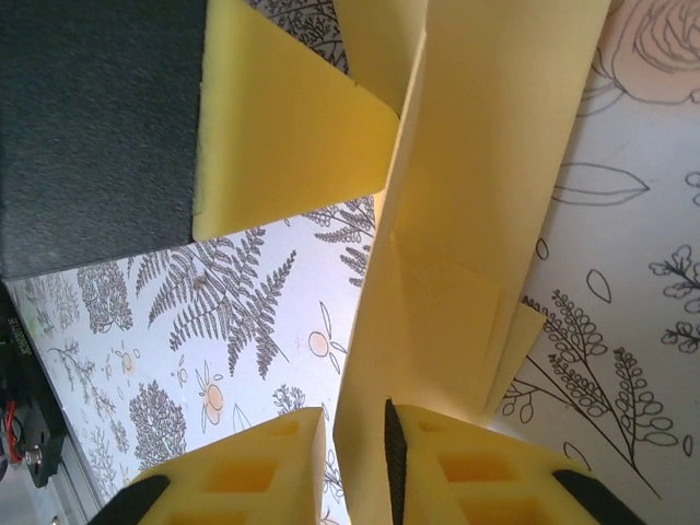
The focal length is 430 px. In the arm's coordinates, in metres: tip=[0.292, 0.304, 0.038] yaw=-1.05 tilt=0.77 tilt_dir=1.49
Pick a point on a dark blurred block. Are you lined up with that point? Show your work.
Dark blurred block: at (97, 120)
Where the gripper would land, going straight down: (366, 420)
Offset right in the image ≈ -0.006 m
Offset up in the image ≈ 0.056 m
Image right, in the arm's axes = (cos(yaw), sin(yaw)) = (cos(-1.05), sin(-1.05)) = (0.498, -0.867)
Image up, in the arm's axes = (-sin(yaw), cos(yaw)) = (0.867, 0.498)
Move = offset right · image right + offset up · image up = -0.006 · (0.498, -0.867) + 0.056 · (0.867, 0.498) = (0.046, 0.033) m
Goal = tip + move = (0.292, 0.304) + (0.046, 0.033) = (0.338, 0.337) m
Distance to move = √(0.046² + 0.033²) = 0.057 m
Lined up (within 0.02 m)? 0.057 ≥ 0.02, so no
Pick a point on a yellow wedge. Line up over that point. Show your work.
Yellow wedge: at (279, 143)
Where the gripper would land, going straight down: (366, 420)
Offset right in the image ≈ 0.007 m (measured parallel to the ground, though from here the point appears left of the landing spot)
Offset up in the image ≈ 0.055 m
Image right, in the arm's axes = (cos(yaw), sin(yaw)) = (cos(-1.05), sin(-1.05)) = (0.498, -0.867)
Image up, in the arm's axes = (-sin(yaw), cos(yaw)) = (0.867, 0.498)
Move = offset right · image right + offset up · image up = 0.007 · (0.498, -0.867) + 0.055 · (0.867, 0.498) = (0.051, 0.021) m
Goal = tip + move = (0.292, 0.304) + (0.051, 0.021) = (0.343, 0.325) m
Distance to move = √(0.051² + 0.021²) = 0.055 m
Lined up before moving (within 0.02 m)? 0.055 ≥ 0.02, so no
